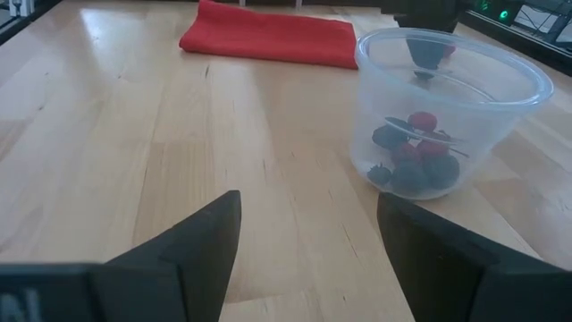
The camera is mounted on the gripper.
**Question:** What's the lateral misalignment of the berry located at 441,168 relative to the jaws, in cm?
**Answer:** right: 9

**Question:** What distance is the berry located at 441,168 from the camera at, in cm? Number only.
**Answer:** 18

